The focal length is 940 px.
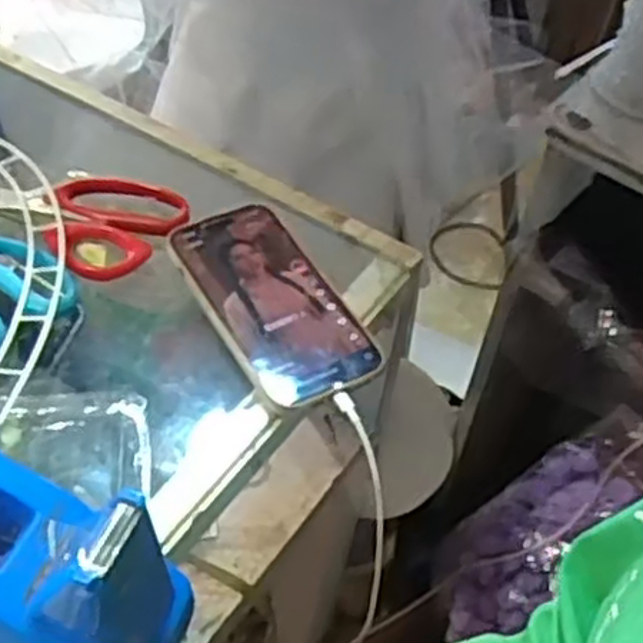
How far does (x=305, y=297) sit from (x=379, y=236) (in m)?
0.078

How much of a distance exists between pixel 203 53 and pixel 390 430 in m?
0.320

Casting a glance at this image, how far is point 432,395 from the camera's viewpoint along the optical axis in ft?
2.463

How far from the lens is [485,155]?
1000mm

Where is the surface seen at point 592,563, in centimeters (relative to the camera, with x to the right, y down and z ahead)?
(9.9, 8.9, 34.0)

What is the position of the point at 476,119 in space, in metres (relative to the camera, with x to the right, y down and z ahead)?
(0.154, -0.199, 0.958)

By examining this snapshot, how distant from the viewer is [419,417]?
2.464 feet

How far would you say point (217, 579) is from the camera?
603mm

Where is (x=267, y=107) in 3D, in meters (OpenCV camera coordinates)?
(-0.043, -0.166, 0.749)

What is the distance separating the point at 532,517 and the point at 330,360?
16.10 inches

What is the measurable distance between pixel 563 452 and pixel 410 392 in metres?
0.211

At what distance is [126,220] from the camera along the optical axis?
57.4cm

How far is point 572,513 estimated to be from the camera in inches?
32.64

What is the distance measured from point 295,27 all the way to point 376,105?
0.118m

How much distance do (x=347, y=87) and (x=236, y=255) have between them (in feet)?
0.766

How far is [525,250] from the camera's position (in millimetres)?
854

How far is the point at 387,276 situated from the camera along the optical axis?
0.575 m

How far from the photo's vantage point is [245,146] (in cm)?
78.8
